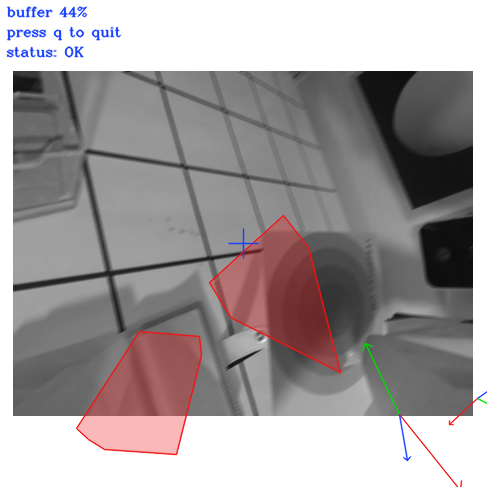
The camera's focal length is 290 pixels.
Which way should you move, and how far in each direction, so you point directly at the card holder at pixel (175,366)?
left by 5.1 cm / down by 10.1 cm
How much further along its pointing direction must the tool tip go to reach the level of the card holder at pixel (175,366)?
around 7.8 cm
